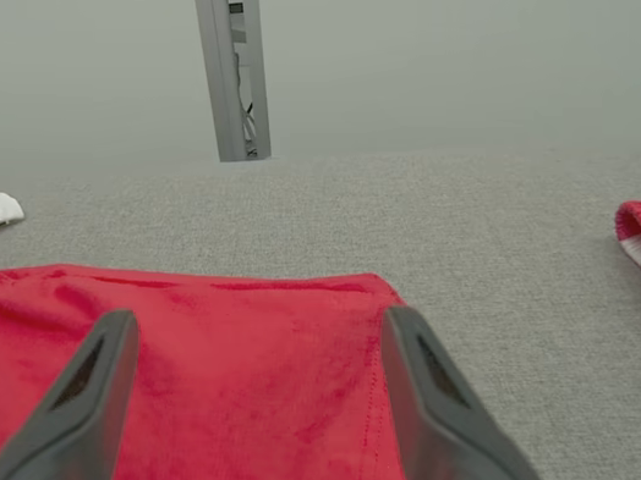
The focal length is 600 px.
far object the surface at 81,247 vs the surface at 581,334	The surface at 81,247.
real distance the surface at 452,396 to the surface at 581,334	19.8cm.
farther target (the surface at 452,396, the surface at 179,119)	The surface at 179,119.
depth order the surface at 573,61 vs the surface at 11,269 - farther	The surface at 573,61.
